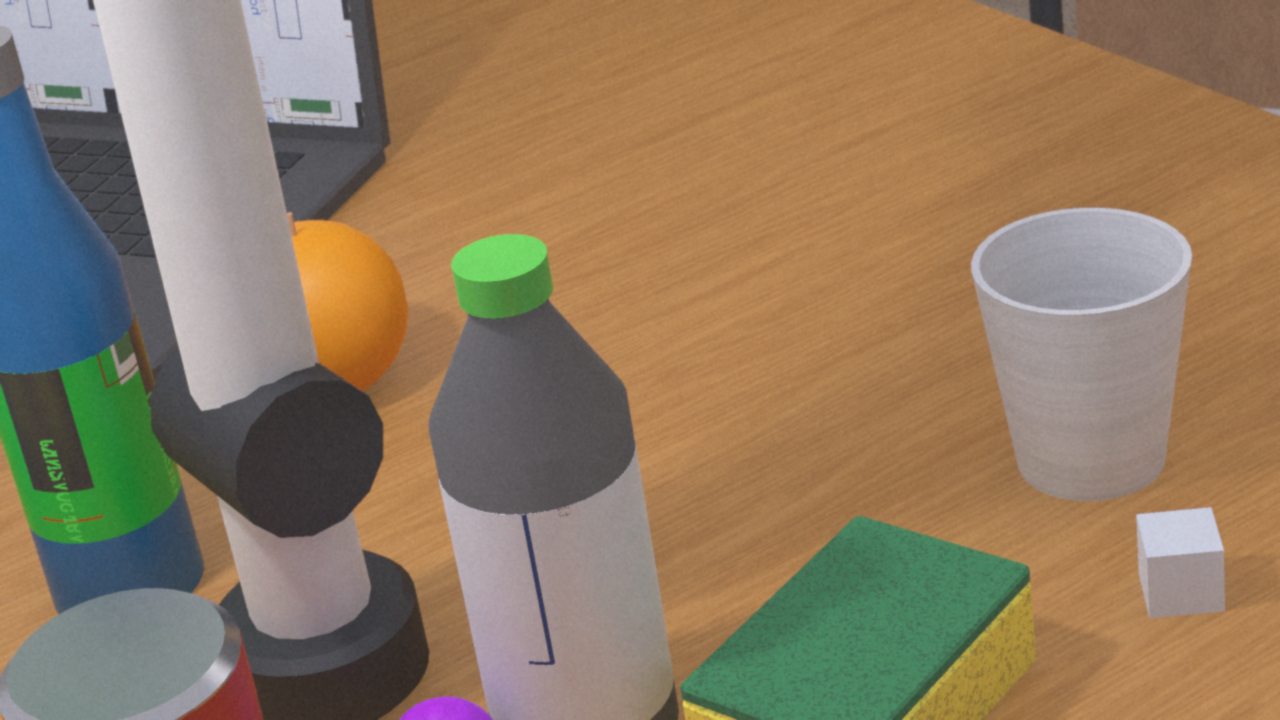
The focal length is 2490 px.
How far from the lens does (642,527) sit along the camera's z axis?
0.812m

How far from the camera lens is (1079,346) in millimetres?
890

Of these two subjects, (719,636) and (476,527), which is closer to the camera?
(476,527)

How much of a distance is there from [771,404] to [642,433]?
5.5 cm

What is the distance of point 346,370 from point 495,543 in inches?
10.56

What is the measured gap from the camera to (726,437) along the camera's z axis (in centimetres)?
100.9

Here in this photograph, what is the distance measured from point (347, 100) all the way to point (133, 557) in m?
0.388

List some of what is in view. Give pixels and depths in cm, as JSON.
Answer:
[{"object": "bottle", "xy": [546, 504], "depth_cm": 78.0}, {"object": "cup", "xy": [1089, 361], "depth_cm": 89.4}]

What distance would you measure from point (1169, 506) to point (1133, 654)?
0.089 m

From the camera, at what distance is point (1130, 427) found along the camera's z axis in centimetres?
91.6

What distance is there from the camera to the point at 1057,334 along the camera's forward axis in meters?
0.890

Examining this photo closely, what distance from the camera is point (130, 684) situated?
73.3cm

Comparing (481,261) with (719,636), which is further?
(719,636)

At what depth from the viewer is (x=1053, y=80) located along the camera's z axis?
1.252 metres

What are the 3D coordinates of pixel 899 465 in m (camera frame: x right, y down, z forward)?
(0.101, 0.041, 0.974)

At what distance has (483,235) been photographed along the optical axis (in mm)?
1192

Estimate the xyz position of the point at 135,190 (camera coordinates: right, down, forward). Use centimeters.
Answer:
(-25.5, -8.6, 125.8)

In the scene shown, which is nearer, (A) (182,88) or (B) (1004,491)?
(A) (182,88)
